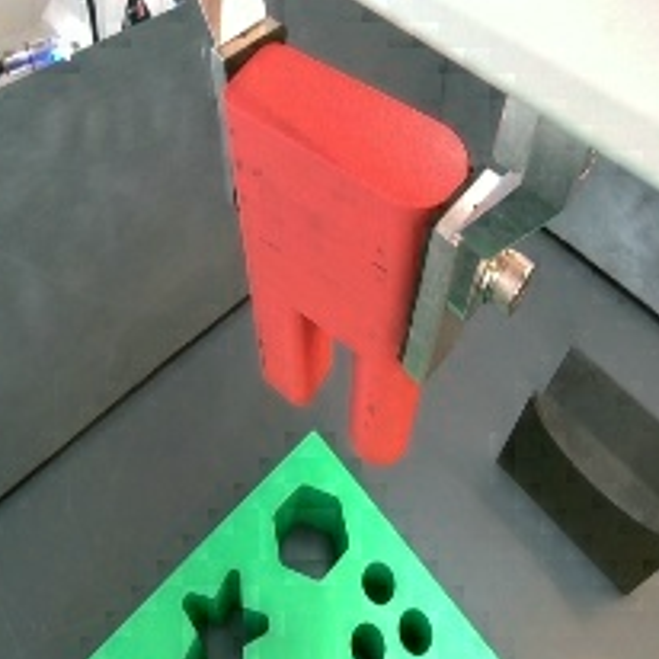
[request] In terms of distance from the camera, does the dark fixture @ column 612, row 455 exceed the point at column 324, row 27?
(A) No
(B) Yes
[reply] A
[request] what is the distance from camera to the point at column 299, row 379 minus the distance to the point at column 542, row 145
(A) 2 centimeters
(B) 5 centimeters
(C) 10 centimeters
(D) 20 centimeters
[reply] C
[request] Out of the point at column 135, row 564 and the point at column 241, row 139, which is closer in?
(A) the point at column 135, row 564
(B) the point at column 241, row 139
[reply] B
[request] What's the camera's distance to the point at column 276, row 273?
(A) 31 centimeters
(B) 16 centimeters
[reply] B
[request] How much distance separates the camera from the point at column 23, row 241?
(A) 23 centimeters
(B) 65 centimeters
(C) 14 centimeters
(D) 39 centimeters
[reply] D
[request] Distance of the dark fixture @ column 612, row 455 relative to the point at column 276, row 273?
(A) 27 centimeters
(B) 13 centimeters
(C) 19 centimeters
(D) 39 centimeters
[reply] D
